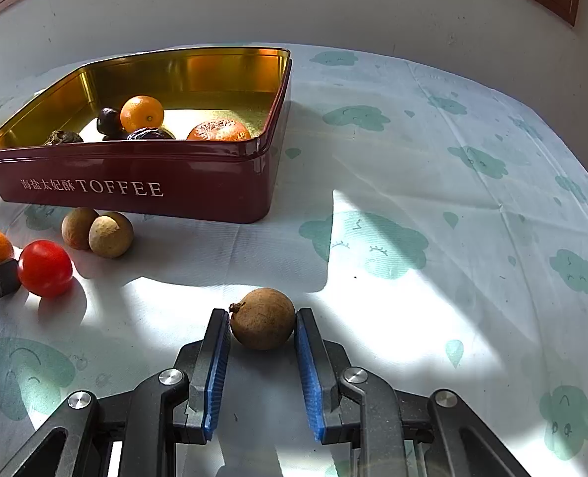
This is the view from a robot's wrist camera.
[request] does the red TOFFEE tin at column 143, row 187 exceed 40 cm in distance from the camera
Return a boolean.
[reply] false
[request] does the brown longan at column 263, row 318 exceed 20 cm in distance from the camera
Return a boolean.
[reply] false
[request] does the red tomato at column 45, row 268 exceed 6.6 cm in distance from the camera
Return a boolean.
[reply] true
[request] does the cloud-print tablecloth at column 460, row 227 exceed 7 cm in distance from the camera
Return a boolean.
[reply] true
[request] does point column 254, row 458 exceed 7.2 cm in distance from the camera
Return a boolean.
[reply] true
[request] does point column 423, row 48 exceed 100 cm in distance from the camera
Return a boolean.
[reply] false
